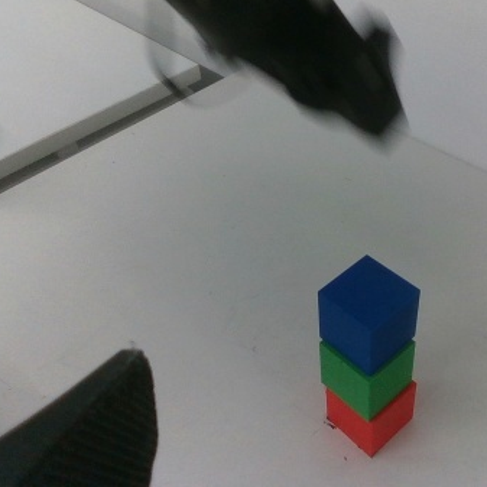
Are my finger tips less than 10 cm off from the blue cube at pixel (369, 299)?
no
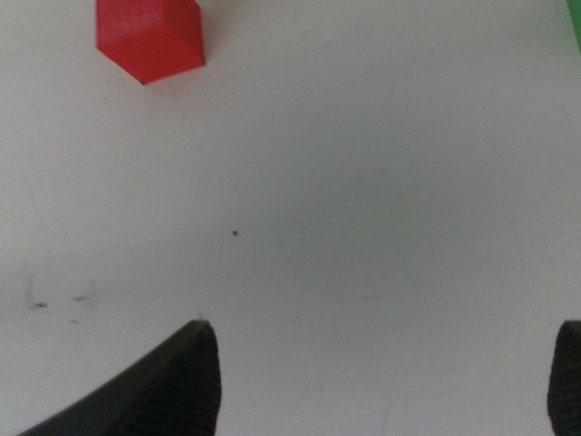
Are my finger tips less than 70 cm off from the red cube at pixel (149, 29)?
yes
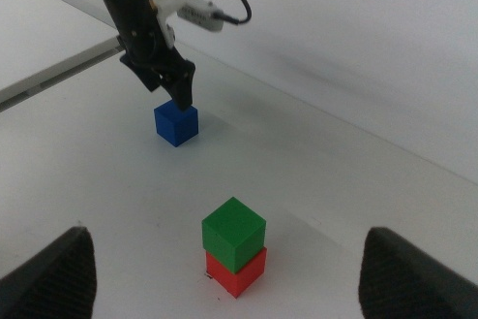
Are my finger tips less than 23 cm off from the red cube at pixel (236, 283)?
no
